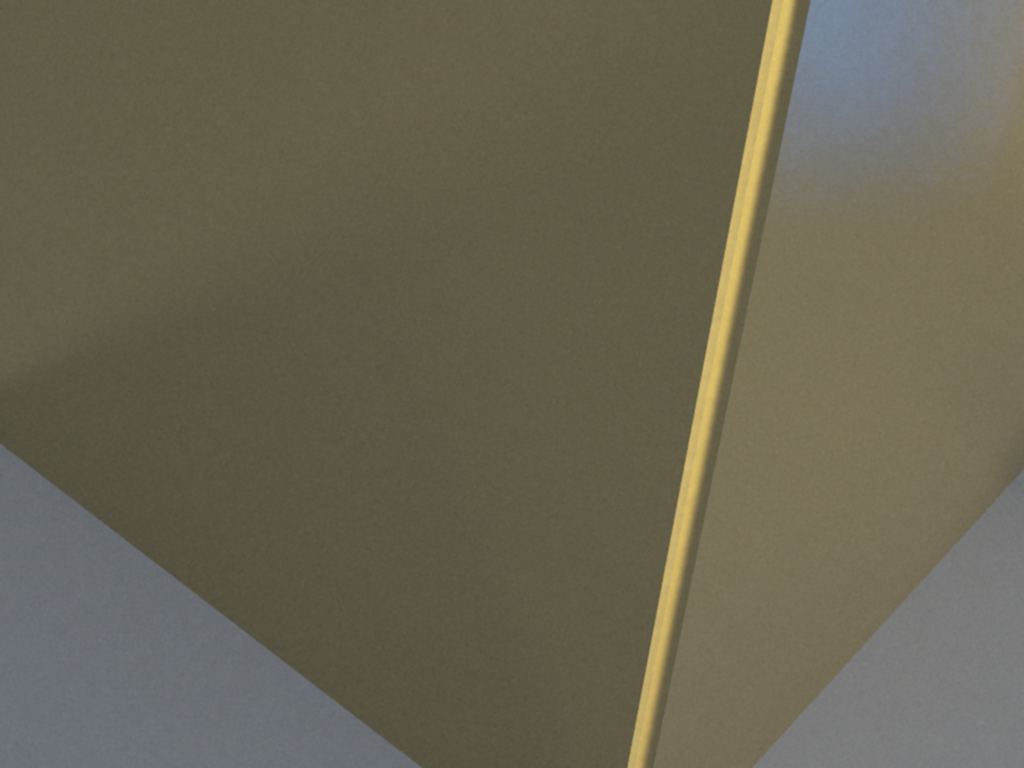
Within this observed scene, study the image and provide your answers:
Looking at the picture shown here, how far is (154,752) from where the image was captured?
575 mm

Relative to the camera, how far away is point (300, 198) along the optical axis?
1.513 feet

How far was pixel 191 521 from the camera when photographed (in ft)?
1.929

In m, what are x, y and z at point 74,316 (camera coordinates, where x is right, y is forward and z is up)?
(-0.119, 0.566, 0.018)

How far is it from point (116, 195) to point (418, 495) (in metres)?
0.106

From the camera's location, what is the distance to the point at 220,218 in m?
0.488

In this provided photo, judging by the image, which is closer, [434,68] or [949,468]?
[434,68]

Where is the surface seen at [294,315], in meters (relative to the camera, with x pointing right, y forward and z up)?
(-0.051, 0.490, 0.016)

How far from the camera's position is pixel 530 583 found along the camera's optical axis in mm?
486

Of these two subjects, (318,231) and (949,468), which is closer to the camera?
(318,231)

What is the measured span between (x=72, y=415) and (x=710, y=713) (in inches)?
8.20

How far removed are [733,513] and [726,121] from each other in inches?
4.50

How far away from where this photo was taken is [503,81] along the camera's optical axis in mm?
394

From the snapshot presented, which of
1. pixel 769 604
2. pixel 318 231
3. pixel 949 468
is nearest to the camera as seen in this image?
pixel 318 231

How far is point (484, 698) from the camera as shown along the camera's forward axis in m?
0.531

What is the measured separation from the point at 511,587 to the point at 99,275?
141 mm

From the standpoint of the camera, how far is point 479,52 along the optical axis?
39.4cm

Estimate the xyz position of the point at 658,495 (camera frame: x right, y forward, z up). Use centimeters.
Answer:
(3.1, 43.3, -2.3)

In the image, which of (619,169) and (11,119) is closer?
(619,169)

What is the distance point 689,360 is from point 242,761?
0.757 ft

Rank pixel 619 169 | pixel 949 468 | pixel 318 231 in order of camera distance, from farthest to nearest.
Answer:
pixel 949 468 > pixel 318 231 > pixel 619 169

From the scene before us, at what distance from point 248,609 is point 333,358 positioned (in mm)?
131

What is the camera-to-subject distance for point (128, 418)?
1.898 feet
